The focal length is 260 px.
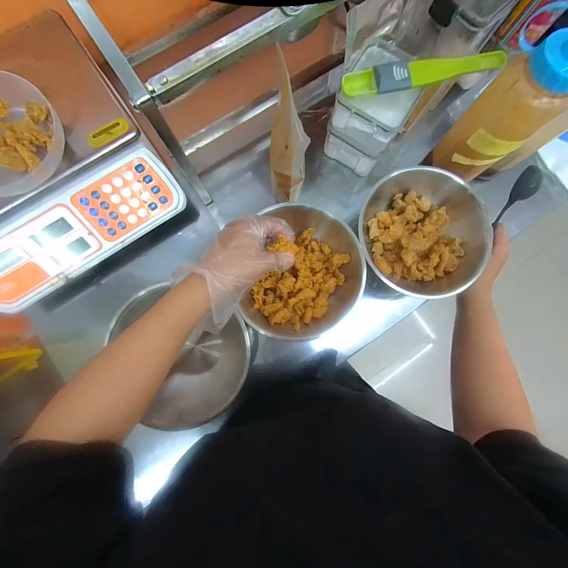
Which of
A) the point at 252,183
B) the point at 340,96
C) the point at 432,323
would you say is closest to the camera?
the point at 340,96

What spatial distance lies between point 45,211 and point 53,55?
0.830 feet

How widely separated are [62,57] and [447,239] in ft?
2.214

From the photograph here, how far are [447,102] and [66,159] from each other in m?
0.670

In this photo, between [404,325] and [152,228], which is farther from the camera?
[404,325]

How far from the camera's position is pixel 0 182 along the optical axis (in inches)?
13.24

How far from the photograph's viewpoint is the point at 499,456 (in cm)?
29.4

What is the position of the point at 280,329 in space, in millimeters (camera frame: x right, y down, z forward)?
(-6, 70, 401)

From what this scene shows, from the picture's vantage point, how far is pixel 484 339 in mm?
383

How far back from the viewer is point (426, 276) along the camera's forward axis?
1.346ft

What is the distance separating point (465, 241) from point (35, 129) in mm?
635

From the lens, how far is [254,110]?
1.449 ft

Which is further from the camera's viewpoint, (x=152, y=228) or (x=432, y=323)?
(x=432, y=323)

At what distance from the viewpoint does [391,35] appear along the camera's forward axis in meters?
0.392

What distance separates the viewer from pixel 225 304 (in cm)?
28.6

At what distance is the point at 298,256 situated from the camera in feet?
1.349

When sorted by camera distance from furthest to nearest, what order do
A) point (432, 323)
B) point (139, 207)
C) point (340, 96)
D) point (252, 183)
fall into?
point (252, 183)
point (432, 323)
point (139, 207)
point (340, 96)

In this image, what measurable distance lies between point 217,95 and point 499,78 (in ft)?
1.478

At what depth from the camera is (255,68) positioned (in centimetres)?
49.7

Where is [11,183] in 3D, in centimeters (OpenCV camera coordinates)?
(-35.5, -13.1, 33.7)

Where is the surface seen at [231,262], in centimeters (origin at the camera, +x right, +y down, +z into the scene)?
(-5.9, -2.5, 29.0)

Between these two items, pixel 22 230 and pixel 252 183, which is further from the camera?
pixel 252 183

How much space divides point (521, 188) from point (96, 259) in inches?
25.51
